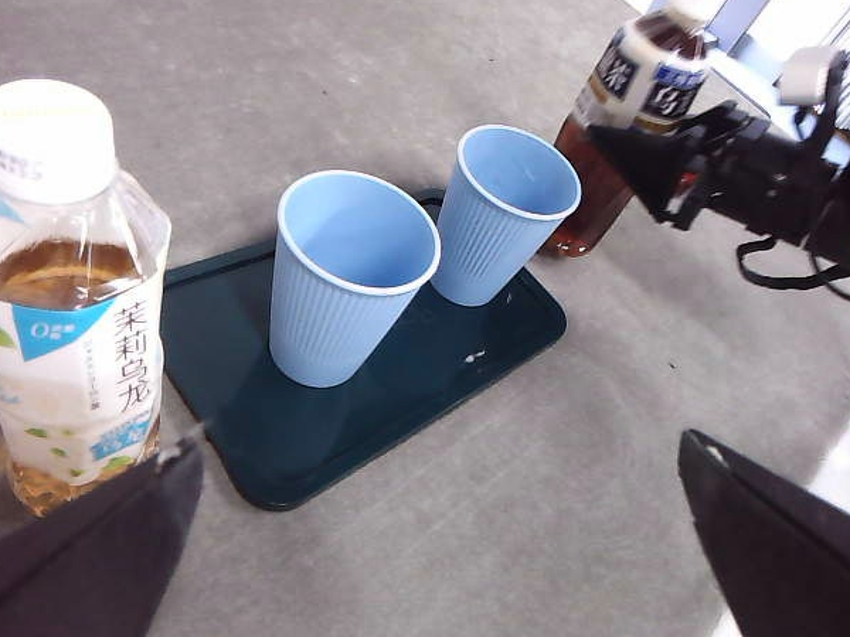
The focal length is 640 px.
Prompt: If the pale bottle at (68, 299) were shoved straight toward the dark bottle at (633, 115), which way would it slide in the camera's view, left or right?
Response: Right.

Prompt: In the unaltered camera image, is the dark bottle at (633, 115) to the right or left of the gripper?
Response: Right.

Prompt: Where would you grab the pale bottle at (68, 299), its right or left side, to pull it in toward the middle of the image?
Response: Right.

